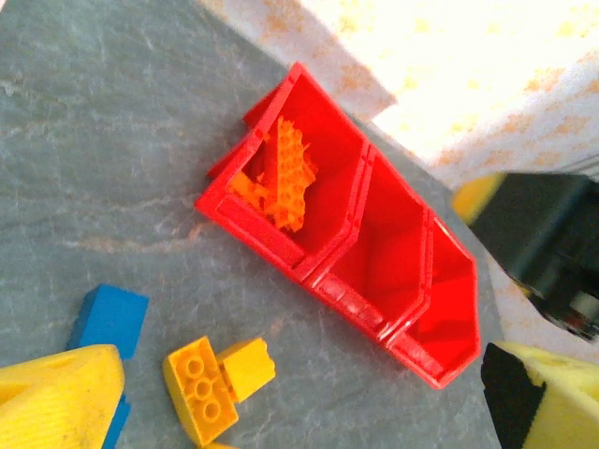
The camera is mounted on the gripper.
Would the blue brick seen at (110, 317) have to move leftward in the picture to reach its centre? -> no
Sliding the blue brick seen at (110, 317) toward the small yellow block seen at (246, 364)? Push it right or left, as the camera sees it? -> right
